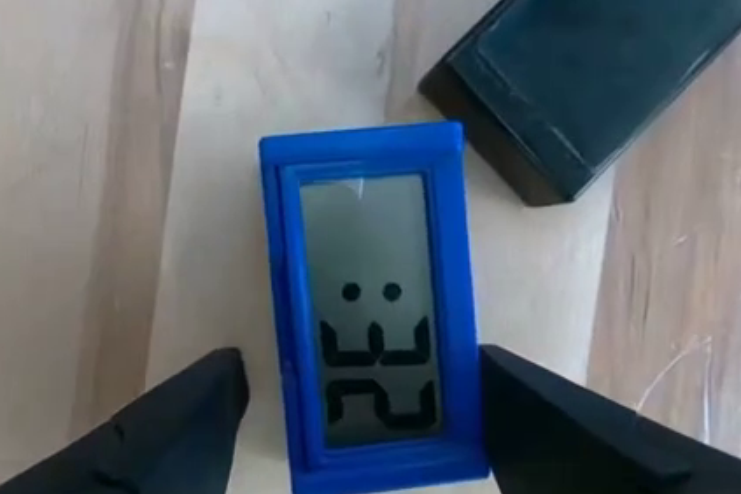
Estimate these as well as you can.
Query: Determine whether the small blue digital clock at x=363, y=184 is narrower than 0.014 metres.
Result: nope
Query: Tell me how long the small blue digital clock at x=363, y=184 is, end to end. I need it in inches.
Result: Looks like 2.0 inches.
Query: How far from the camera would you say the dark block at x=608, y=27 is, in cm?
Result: 8.1 centimetres, roughly.
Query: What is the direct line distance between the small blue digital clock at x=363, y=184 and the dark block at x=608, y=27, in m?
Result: Somewhere around 0.042 metres.
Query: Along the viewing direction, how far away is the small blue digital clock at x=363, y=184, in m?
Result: Somewhere near 0.081 metres.
